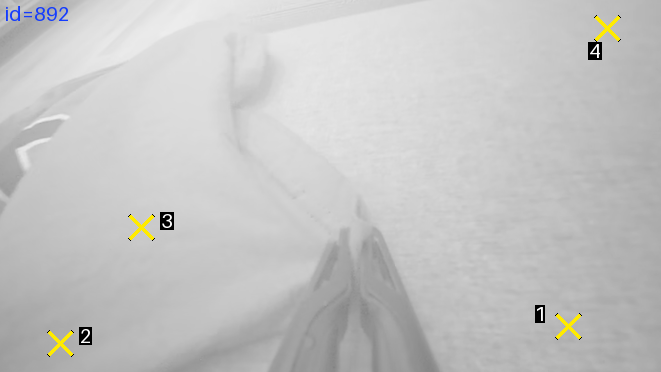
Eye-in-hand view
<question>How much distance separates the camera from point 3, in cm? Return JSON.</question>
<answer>{"answer_cm": 11.0}</answer>
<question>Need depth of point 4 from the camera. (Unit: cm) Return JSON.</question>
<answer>{"answer_cm": 16.0}</answer>
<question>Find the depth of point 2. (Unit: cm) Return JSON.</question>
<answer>{"answer_cm": 9.3}</answer>
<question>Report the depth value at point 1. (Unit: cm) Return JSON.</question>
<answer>{"answer_cm": 7.7}</answer>
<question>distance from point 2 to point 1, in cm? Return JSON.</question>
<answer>{"answer_cm": 13.4}</answer>
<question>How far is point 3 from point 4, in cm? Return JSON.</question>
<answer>{"answer_cm": 22.0}</answer>
